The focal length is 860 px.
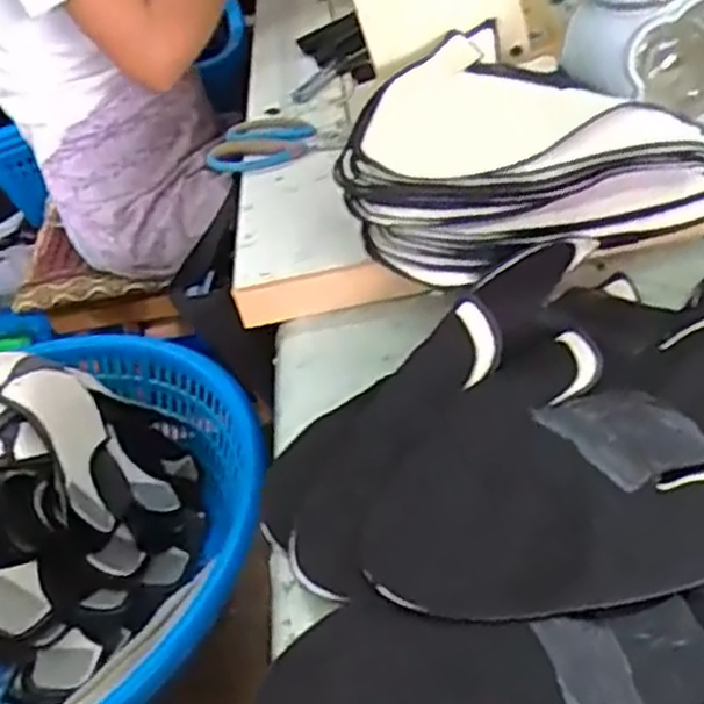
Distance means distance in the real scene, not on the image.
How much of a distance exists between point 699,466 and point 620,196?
204 millimetres

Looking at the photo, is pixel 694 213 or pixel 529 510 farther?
pixel 694 213

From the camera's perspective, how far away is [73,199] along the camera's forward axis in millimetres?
1154

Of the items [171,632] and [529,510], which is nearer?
[529,510]

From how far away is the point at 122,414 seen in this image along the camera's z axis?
915 mm

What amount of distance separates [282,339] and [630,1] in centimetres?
35.4

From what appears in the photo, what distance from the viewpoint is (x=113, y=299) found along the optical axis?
1.174 metres

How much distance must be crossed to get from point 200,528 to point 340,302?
1.155 ft

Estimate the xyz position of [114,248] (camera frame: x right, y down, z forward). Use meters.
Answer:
(-0.309, -0.135, 1.113)

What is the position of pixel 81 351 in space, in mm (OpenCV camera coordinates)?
(-311, -1, 989)

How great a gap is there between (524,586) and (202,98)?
3.000ft

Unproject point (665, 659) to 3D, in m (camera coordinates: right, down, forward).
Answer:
(0.126, 0.123, 0.348)

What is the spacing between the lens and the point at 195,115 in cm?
118.0

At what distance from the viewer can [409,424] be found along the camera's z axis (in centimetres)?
51.9

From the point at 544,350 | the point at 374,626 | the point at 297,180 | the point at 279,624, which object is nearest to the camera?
the point at 374,626

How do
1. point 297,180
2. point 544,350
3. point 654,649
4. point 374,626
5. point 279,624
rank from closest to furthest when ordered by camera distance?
point 654,649 < point 374,626 < point 279,624 < point 544,350 < point 297,180

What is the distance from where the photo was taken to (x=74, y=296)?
117.4 centimetres

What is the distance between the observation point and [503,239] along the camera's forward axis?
558 mm

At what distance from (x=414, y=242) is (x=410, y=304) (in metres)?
0.079

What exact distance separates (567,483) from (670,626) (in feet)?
0.308

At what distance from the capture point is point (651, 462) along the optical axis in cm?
44.2

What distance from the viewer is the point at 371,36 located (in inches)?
29.37

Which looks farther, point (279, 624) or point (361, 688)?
point (279, 624)
